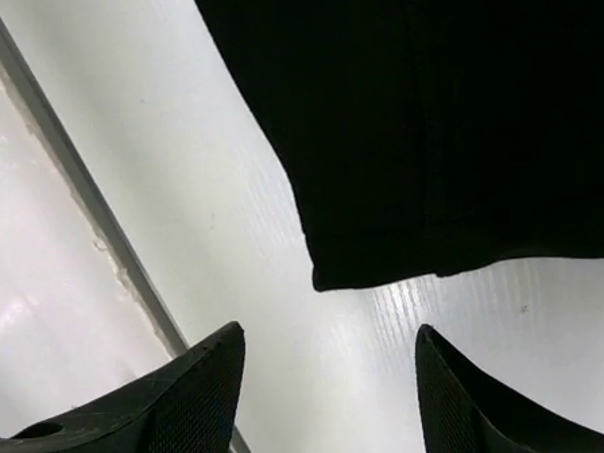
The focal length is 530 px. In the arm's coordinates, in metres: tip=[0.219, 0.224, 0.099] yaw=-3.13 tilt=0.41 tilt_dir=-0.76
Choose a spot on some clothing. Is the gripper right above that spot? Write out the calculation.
Clothing: at (467, 108)
Where the gripper would land: (389, 218)
Offset right in the image ≈ 0.023 m
Offset up in the image ≈ 0.042 m
Image right, in the arm's axes = (cos(yaw), sin(yaw)) = (cos(-3.13), sin(-3.13)) = (-1.000, -0.012)
Image up, in the arm's axes = (-sin(yaw), cos(yaw)) = (0.012, -1.000)
Move = offset right · image right + offset up · image up = 0.023 · (-1.000, -0.012) + 0.042 · (0.012, -1.000) = (-0.022, -0.042) m
New position = tip + move = (0.219, 0.224) + (-0.022, -0.042) = (0.197, 0.182) m
Length of the move = √((-0.022)² + (-0.042)²) = 0.047 m
Lined up (within 0.02 m)? 0.047 ≥ 0.02, so no
